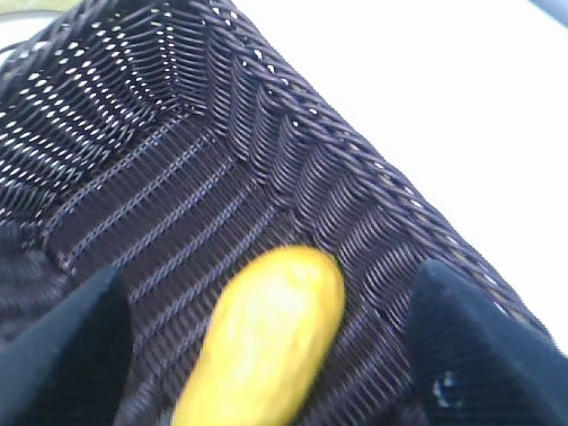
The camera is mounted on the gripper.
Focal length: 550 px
Prompt: Depth to the spot at pixel column 383, row 413, please. Report lengths in centimeters.
Response: 30.2

Prompt: Depth to the spot at pixel column 355, row 287, please. Report lengths in centimeters.
Response: 31.9

Prompt: Depth to the spot at pixel column 263, row 5, please. Report lengths in centimeters.
Response: 37.4

Prompt: Depth to the spot at pixel column 550, row 207, please. Report lengths in centimeters.
Response: 34.1

Prompt: Depth to the spot at pixel column 558, row 90, please. Report lengths in centimeters.
Response: 35.3

Prompt: Depth to the spot at pixel column 552, row 274, please. Report lengths in centimeters.
Response: 33.5

Prompt: Can you tell if the spot at pixel column 20, row 303 is more than 21cm away from the camera? True or false?
Response: true

Prompt: Using depth, how far is the spot at pixel column 355, row 287 from the spot at pixel column 20, row 303 (centimeters)?
Response: 18.0

